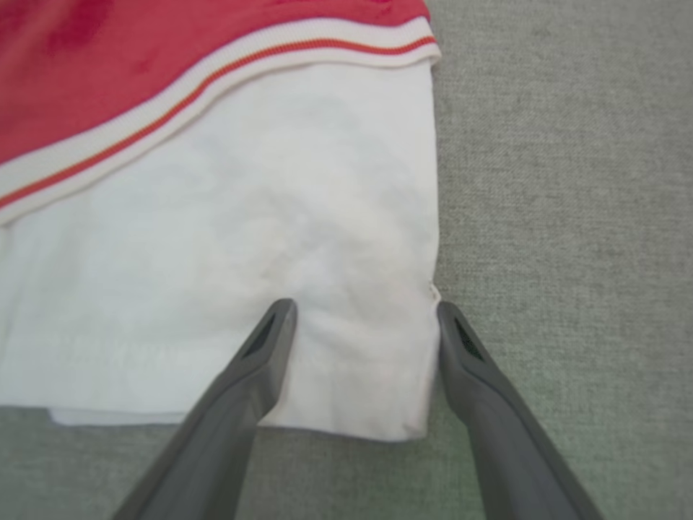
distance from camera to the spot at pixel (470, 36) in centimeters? About 12.2 centimeters.
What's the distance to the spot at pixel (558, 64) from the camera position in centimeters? About 11.6 centimeters.
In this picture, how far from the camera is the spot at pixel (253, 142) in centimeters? About 9.8 centimeters.
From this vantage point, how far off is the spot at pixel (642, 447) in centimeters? About 7.9 centimeters.
